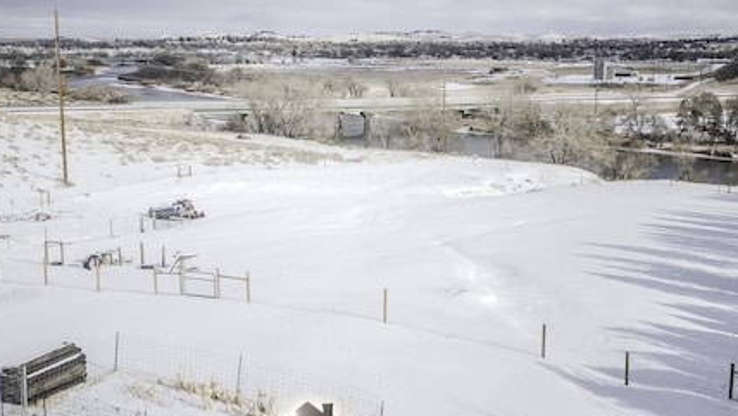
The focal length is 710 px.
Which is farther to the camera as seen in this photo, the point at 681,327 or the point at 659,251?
the point at 659,251

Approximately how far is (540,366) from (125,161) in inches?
1208

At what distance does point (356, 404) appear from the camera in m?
12.3

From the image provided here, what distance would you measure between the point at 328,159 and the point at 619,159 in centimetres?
3450

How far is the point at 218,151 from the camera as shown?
45.7m

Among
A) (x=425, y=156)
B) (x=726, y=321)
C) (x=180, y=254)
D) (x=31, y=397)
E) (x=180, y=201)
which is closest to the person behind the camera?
(x=31, y=397)

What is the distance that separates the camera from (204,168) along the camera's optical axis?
132 ft

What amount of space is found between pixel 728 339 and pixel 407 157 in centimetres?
3563

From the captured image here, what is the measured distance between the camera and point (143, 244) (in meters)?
24.6

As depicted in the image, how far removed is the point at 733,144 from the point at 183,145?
2444 inches

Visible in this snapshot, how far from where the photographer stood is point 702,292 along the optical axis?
22.0 metres

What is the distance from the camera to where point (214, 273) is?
69.7 feet

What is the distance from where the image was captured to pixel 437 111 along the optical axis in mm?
76978

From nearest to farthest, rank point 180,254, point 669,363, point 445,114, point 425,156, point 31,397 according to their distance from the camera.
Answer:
point 31,397 < point 669,363 < point 180,254 < point 425,156 < point 445,114

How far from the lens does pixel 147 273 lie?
68.9 feet

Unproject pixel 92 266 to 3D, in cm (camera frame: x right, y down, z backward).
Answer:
(-847, 178, -2168)

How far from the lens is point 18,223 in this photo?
27225mm

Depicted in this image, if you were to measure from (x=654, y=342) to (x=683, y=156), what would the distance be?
56.8 m

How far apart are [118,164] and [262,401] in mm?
30264

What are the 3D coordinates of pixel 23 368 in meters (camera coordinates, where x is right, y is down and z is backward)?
(-5.19, 2.40, -10.68)

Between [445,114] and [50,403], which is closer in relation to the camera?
[50,403]

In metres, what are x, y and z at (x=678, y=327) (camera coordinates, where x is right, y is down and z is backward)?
(8.06, 3.09, -18.67)
